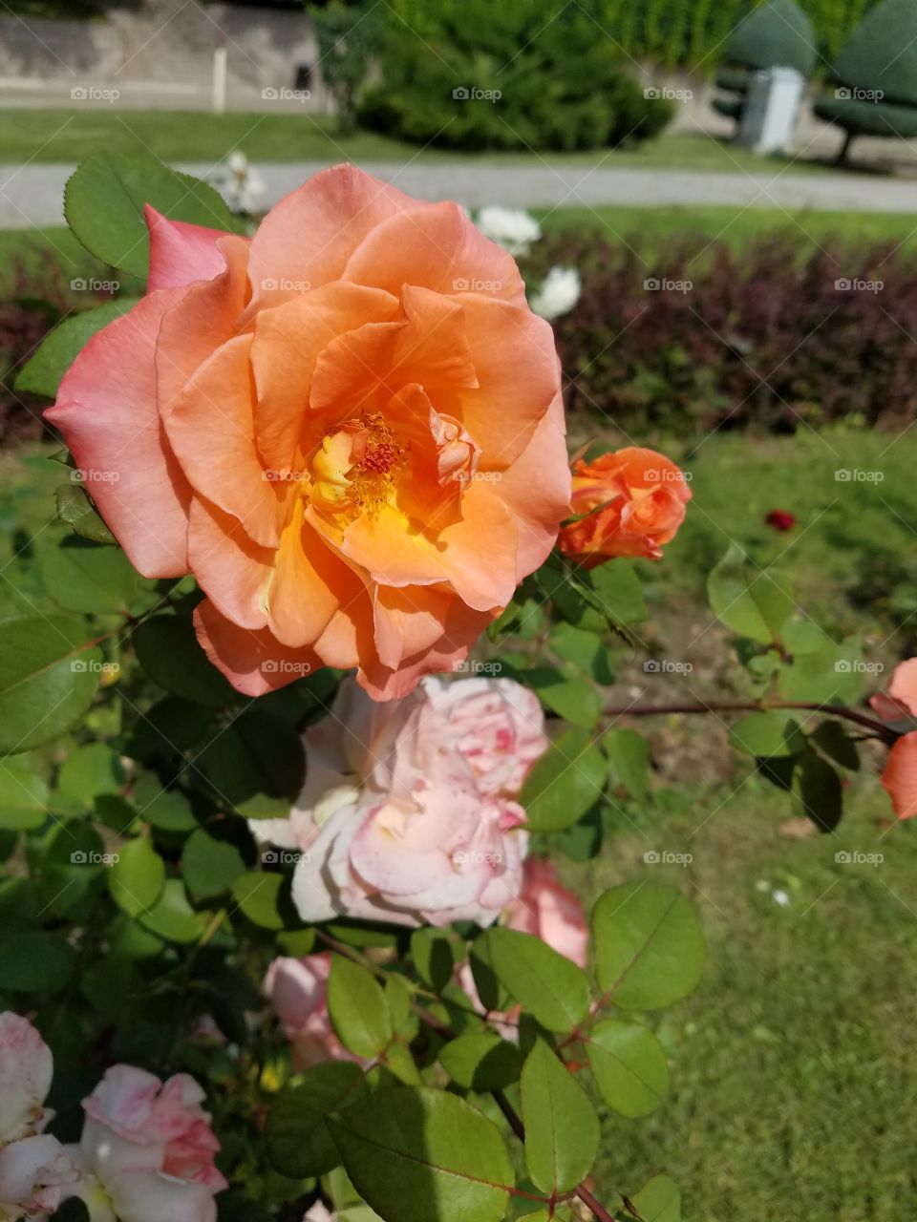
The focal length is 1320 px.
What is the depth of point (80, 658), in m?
0.342
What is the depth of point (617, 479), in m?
0.338
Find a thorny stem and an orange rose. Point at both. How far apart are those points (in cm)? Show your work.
Thorny stem: pixel (757, 707), depth ≈ 40.7 cm
Orange rose: pixel (328, 434), depth ≈ 28.2 cm
Difference across the image ≈ 13.8 cm
Depth difference = 40.7 - 28.2 = 12.5 cm
Total distance = sqrt(difference across the image^2 + depth difference^2) = sqrt(13.8^2 + 12.5^2) = 18.6 cm
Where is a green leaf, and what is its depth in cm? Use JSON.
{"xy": [123, 203], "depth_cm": 32.7}
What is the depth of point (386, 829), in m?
0.338
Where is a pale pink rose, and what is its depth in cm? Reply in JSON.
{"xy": [415, 803], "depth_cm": 33.9}
